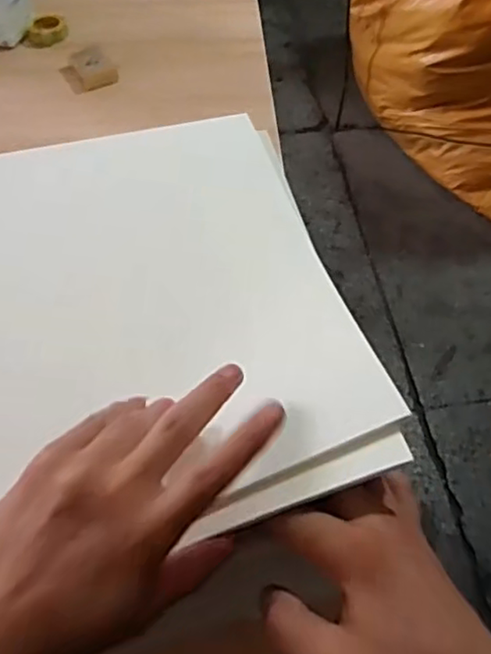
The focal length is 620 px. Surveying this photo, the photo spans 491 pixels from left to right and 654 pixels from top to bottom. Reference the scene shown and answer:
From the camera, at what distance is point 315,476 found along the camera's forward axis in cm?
36.3

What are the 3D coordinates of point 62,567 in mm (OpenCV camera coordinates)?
(-80, 104, 316)

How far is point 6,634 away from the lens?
12.33 inches

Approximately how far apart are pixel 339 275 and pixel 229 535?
1391 mm

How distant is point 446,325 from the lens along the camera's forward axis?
1.570 metres

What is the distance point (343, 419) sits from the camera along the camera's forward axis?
1.232 feet

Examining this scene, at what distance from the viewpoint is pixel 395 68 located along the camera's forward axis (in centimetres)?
168.1

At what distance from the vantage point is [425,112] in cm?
167.8

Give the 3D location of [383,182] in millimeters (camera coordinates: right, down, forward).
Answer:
(423, -442, 1822)

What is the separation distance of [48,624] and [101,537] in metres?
0.041

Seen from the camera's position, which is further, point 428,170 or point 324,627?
point 428,170

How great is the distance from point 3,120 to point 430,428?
1.094 meters

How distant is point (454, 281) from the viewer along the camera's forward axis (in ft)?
5.242

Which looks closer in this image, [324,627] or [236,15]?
[324,627]

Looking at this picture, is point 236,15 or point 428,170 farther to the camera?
point 428,170

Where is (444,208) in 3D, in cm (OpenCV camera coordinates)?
(58.0, -34.7, 173.9)

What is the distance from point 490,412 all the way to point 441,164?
71.3 centimetres

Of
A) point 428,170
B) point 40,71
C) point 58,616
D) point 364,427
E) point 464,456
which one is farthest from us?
point 428,170

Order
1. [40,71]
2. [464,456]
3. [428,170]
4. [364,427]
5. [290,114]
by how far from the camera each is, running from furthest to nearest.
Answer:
[290,114] → [428,170] → [464,456] → [40,71] → [364,427]

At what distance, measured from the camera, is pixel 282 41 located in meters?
2.351

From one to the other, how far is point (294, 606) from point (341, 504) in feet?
0.176

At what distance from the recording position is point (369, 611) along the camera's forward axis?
324mm

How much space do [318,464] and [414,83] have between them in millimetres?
1557
